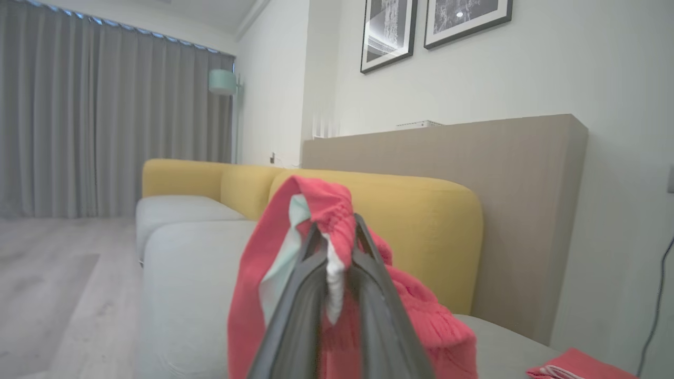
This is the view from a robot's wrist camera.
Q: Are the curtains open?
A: No, they are drawn closed.
Q: depth from camera for the red cloth @ (574,366)
A: 0.39 meters
Q: Which is at less depth: the point at (103,353) or the yellow backrest @ (421,210)?
A: the yellow backrest @ (421,210)
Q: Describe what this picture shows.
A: A gripper holds a piece of red and white fabric in front of a sofa with a yellow back and pale grey seats, in a room with grey curtains and framed pictures on the wall.
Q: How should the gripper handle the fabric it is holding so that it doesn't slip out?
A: Keep the jaws closed firmly on the bunched fabric and lift it slowly.
